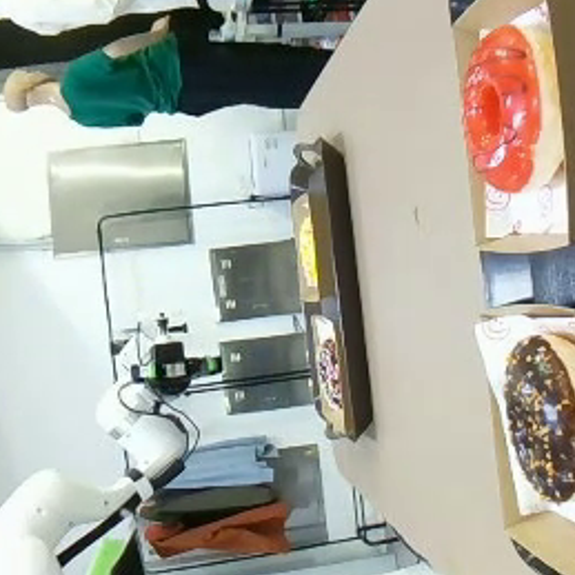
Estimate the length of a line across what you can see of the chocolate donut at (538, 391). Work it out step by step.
True size ≈ 9.1 cm
Opposite edges: (532, 338), (555, 501)
Size in the image = √((555 − 532)² + (501 − 338)²) = 165 px
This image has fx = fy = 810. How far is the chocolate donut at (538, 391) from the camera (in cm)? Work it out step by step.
Distance = focal length × true size ÷ size in the image = 810 × 9.1 ÷ 165 = 44.7 cm
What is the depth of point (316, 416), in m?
4.655
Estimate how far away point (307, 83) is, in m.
3.073
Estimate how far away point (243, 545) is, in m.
4.379
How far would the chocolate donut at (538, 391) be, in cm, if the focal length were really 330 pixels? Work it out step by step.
Distance = focal length × true size ÷ size in the image = 330 × 9.1 ÷ 165 = 18.2 cm
